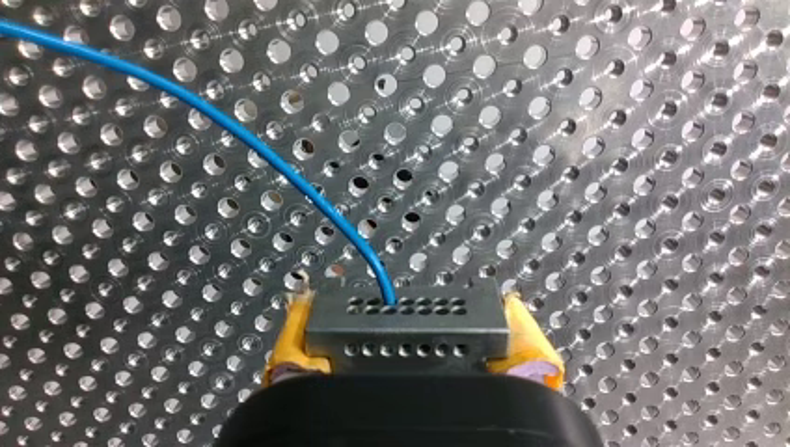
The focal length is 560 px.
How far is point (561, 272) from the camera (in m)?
0.258
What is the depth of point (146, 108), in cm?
23.7
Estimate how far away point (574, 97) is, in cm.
22.9
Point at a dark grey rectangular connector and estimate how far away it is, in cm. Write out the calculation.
Pixel: (435, 334)
Edges: (305, 334), (507, 326)
Size in the image = sqrt((507 - 305)^2 + (334 - 326)^2) = 202 px
True size: about 4.1 cm
Depth = focal length * true size / size in the image = 560 * 4.1 / 202 = 11.4 cm
